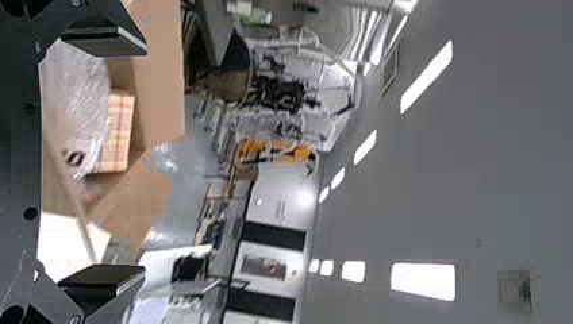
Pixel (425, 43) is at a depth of 3.97 meters.
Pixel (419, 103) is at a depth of 3.84 meters.
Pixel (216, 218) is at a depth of 5.48 meters.
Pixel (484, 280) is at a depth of 2.14 meters.
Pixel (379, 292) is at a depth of 4.03 meters.
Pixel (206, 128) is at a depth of 3.88 meters.
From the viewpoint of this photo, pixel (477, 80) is 2.70 meters away.
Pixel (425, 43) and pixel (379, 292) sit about 3.48 meters from each other.
